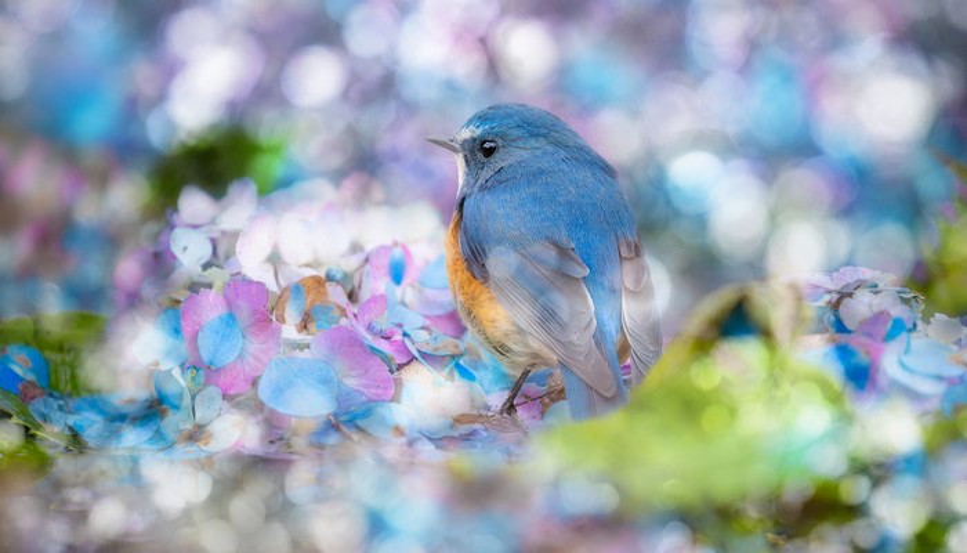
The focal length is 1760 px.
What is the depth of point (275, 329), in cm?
57.2
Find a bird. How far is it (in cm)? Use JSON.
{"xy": [549, 259], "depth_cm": 63.7}
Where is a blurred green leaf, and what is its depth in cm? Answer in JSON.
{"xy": [714, 412], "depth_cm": 44.7}
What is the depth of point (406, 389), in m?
0.550
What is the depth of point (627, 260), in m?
0.653
